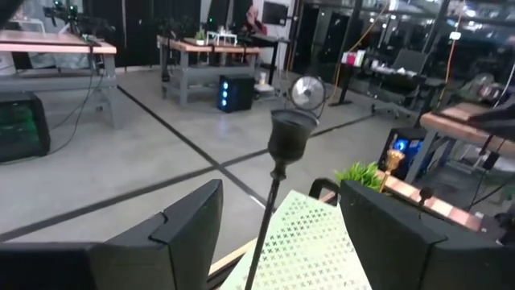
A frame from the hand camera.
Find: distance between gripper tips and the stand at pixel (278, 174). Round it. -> Approximately 6 centimetres.
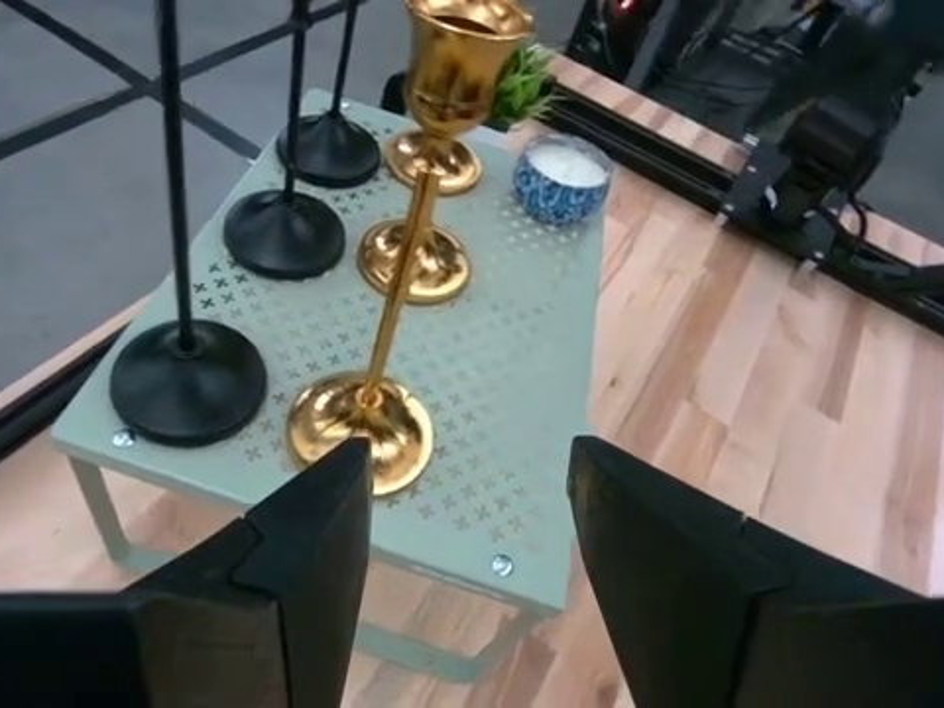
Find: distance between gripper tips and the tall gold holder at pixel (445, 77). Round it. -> Approximately 9 centimetres.
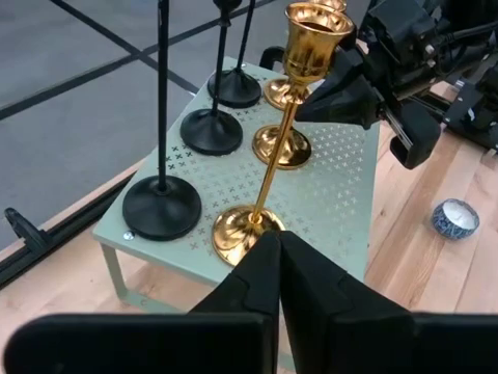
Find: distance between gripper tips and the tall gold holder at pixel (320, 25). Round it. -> Approximately 10 centimetres.
